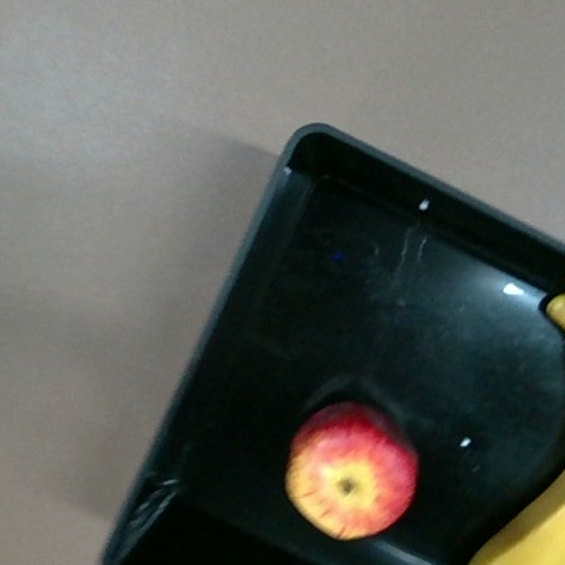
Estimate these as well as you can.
### Find the tray at (383,290) in the image. Is the banana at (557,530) to the right or left of it?
right

### Relative to the small red apple at (353,465), how far left/right, up/down and forward/back is the banana at (557,530), using the camera's directions?
right by 116 millimeters, down by 41 millimeters, forward by 26 millimeters

### Suppose the fingers open to 130 millimeters. Is the small red apple too wide to slip between them?
no

### If the tray at (383,290) were slid to the small red apple, which way would it move in the image, down or up?
down

